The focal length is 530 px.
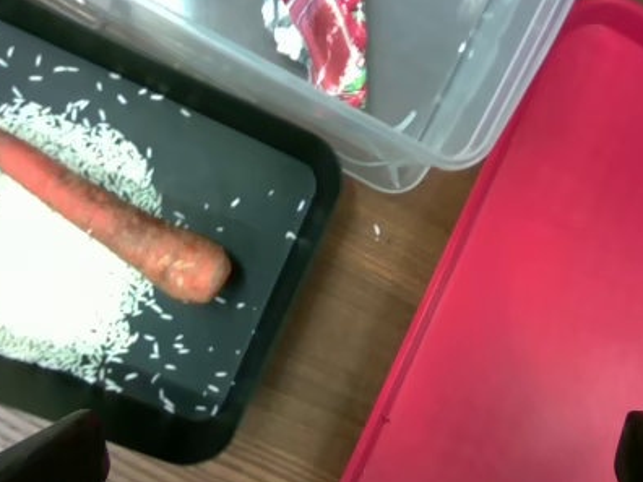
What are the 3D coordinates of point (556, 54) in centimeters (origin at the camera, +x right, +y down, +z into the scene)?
(15.0, -12.0, 32.7)

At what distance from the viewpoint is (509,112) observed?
0.223 metres

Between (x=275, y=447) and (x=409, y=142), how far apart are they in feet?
0.663

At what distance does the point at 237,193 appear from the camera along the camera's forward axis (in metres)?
0.310

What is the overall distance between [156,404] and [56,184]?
133 millimetres

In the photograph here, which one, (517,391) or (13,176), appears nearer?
(13,176)

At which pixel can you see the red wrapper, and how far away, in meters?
(322, 18), 0.298 meters

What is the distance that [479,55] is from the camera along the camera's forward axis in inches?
12.18

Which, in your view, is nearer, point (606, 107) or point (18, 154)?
point (18, 154)

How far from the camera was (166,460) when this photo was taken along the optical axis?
0.916 ft

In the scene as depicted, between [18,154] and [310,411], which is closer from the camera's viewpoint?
[18,154]

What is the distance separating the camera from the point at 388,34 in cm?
31.3

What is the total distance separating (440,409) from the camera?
326 mm

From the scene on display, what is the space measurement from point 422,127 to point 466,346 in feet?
0.458

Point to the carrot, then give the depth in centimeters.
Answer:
[106,216], 27.8 centimeters

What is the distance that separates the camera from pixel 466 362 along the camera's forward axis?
32.7 cm

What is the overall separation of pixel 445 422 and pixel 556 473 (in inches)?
3.44

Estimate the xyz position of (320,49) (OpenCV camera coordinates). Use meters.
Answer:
(0.000, -0.108, 0.300)

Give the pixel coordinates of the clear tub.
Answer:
[471, 114]

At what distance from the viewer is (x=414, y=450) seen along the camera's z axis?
32.5cm
